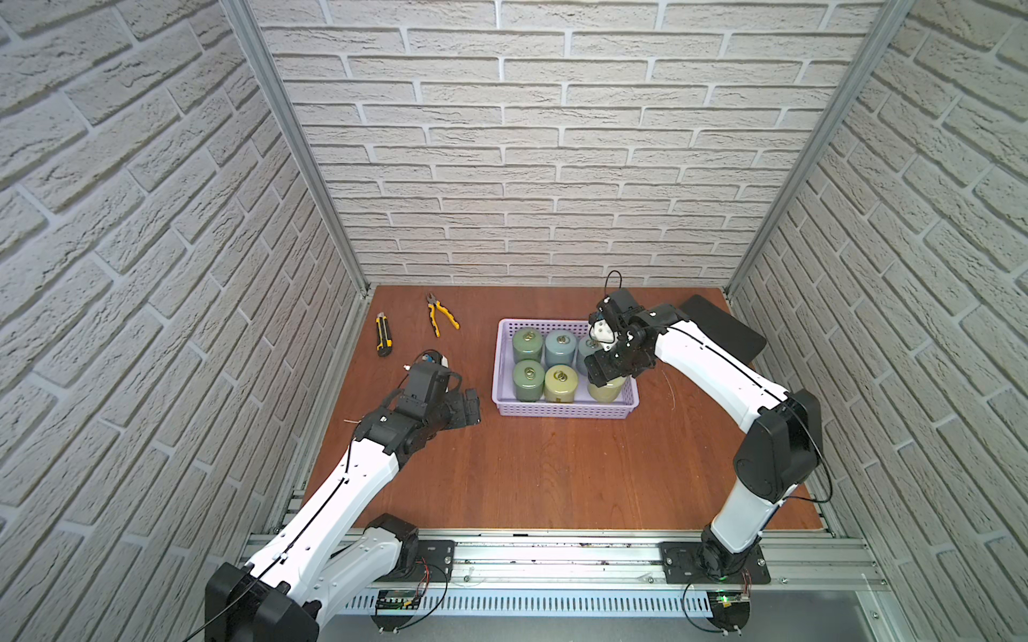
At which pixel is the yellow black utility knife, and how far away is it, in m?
(384, 345), 1.068 m
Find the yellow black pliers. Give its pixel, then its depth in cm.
(433, 304), 116.4 cm
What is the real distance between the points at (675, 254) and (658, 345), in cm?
67.1
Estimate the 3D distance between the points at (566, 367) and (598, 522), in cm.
34.1
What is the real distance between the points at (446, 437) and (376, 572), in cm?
34.6
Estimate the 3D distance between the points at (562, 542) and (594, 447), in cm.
21.4
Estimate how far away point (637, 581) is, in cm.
74.6
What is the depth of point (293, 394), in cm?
91.3
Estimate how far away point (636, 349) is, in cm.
63.6
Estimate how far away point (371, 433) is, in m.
0.534
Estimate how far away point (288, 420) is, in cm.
90.2
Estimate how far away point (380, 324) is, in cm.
111.9
